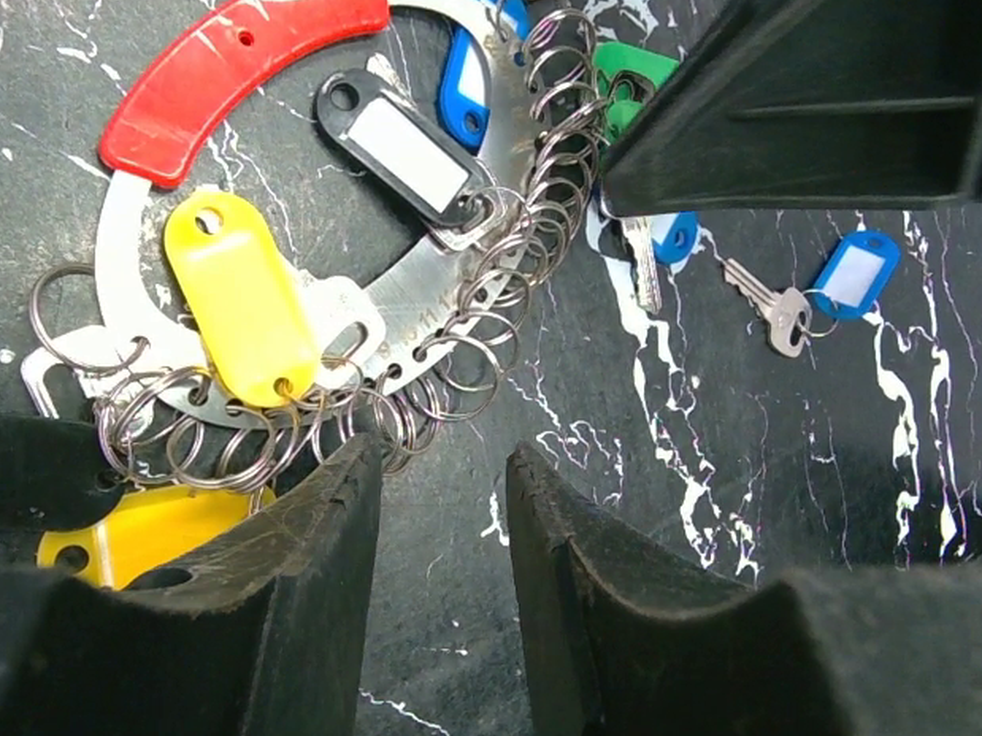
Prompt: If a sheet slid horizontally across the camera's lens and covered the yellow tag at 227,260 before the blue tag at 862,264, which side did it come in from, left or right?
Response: left

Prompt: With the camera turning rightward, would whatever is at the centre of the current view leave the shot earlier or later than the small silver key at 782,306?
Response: earlier

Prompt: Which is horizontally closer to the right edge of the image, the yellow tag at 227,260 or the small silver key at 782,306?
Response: the small silver key

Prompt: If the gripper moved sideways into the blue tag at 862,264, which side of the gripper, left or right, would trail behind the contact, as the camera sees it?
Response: left

